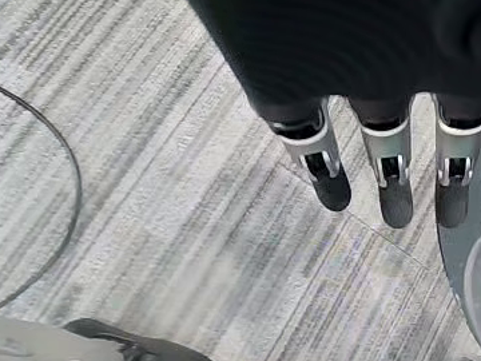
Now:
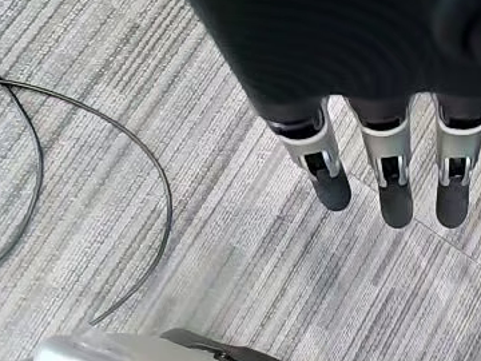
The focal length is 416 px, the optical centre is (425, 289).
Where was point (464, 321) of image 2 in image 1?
[398, 315]
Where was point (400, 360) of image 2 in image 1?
[332, 353]
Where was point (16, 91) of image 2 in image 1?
out of view
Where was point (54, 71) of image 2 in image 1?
out of view
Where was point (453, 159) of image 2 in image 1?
on the gripper
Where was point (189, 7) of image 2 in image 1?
out of view
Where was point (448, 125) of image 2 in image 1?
on the gripper
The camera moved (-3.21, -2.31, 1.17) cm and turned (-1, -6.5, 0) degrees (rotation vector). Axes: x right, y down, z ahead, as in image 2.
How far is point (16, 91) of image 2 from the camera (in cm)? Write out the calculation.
Same point in image 1: out of view, so can't triangulate
Depth by eye ~ 45.7 cm
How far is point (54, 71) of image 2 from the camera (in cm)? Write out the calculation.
Same point in image 1: out of view, so can't triangulate
Depth by eye ~ 46.7 cm
